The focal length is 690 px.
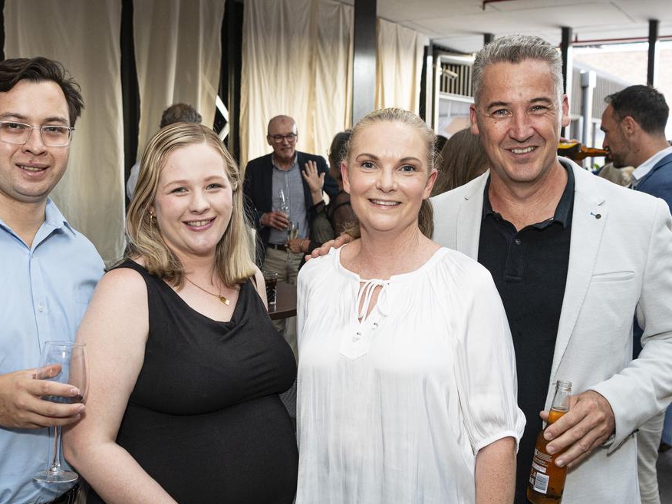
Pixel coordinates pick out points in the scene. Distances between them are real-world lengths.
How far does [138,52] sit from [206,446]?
505 centimetres

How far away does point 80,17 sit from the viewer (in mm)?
5241

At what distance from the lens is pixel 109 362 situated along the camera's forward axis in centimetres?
136

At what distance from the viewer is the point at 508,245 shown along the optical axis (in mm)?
1723

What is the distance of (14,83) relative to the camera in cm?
151

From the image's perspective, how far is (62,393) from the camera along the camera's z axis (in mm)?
1266

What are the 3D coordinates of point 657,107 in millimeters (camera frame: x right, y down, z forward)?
(1641, -740, 3660)

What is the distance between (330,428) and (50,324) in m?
0.66

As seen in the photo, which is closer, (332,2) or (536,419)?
(536,419)

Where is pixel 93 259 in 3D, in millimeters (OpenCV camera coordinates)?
(-606, 19, 1689)

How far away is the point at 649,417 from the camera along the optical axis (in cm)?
154

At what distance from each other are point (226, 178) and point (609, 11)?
8238 mm

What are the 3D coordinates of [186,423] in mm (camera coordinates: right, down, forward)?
(-320, 367, 1457)

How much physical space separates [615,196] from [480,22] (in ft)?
26.8

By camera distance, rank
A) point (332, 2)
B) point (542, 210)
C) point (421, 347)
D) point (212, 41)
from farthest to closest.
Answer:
1. point (332, 2)
2. point (212, 41)
3. point (542, 210)
4. point (421, 347)

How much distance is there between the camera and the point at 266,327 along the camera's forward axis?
1.67 m

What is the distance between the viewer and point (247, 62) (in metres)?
6.87

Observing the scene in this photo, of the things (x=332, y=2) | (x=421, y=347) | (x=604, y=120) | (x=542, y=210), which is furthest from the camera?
(x=332, y=2)

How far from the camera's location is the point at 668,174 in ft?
10.8

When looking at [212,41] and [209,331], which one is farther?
[212,41]

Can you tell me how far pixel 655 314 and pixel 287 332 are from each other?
3.32 meters

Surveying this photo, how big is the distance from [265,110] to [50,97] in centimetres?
569
